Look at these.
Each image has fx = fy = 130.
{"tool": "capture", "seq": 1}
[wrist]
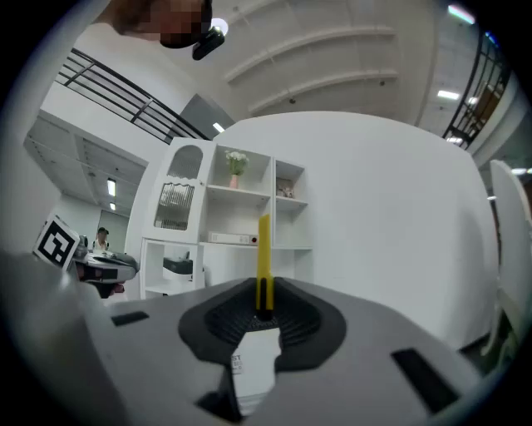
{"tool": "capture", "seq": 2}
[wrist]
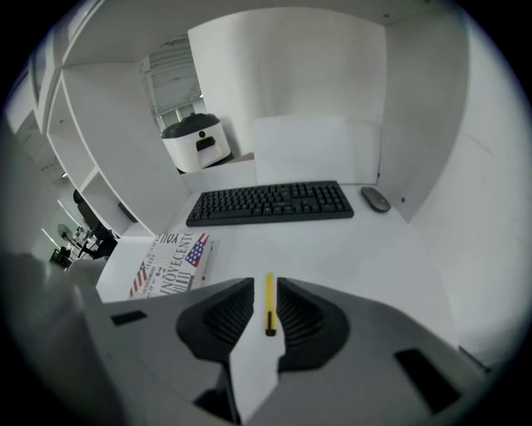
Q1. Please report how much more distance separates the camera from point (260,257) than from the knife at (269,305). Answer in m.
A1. about 0.063 m

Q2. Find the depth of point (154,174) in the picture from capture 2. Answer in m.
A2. about 0.286 m

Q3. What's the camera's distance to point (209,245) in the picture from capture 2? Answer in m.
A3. about 0.250 m

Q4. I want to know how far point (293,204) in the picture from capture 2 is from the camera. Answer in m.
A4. about 0.294 m

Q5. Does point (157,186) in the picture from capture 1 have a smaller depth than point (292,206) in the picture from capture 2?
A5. no

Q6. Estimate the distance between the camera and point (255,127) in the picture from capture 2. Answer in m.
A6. about 0.311 m

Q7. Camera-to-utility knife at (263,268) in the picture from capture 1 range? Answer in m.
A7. about 0.107 m

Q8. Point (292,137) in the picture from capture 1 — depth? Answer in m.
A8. about 1.403 m

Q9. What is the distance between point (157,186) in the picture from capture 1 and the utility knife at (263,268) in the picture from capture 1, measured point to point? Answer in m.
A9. about 0.755 m

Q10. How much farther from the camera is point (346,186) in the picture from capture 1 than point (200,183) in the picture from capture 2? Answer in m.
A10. 0.550 m

